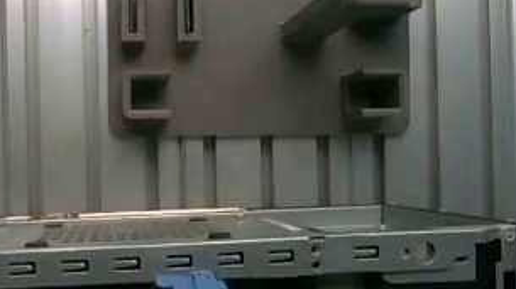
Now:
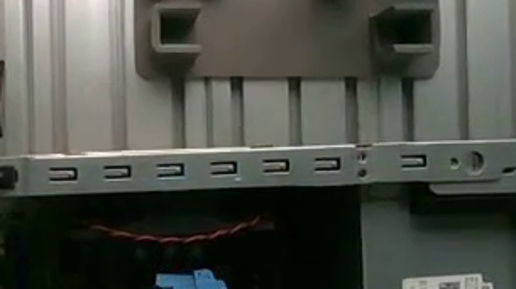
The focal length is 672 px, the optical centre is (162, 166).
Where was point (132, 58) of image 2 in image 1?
[106, 117]
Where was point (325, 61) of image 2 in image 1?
[296, 121]
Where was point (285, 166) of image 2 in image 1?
[239, 258]
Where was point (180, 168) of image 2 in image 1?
[136, 261]
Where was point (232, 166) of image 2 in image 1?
[188, 259]
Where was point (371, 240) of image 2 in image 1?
out of view
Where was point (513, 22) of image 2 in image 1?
[484, 79]
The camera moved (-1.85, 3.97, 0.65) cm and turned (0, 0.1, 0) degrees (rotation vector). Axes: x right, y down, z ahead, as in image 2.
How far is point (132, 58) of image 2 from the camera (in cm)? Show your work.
In image 1: (106, 117)
Lens distortion: small
With the camera's turn undone = (106, 117) rotated by (0, -0.1, 0) degrees = (105, 117)
Parallax in y = 117 - 58 = 59 px
Pixels from centre = 117 - 166 = -49 px
Depth = (focal length * move down - pixels from centre * move ahead) / parallax = (672 * 3.97 - (-49) * 0.65) / 59 = (2667.84 - (-31.85)) / 59 = 2699.69 / 59 = 45.8 cm
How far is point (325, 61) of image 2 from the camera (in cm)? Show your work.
In image 1: (296, 121)
Lens distortion: small
With the camera's turn undone = (296, 121) rotated by (0, -0.1, 0) degrees = (295, 121)
Parallax in y = 121 - 61 = 60 px
Pixels from centre = 121 - 166 = -45 px
Depth = (focal length * move down - pixels from centre * move ahead) / parallax = (672 * 3.97 - (-45) * 0.65) / 60 = (2667.84 - (-29.25)) / 60 = 2697.09 / 60 = 45.0 cm
